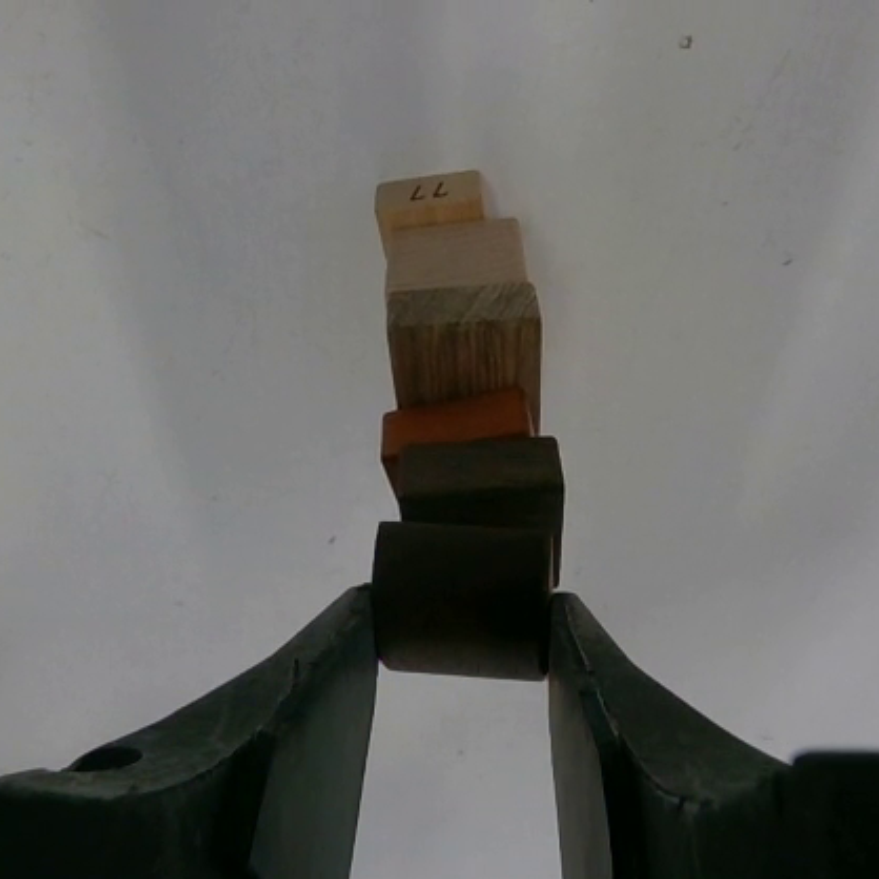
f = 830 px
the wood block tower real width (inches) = 1.2
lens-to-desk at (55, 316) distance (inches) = 8.5
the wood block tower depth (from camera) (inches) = 6.5
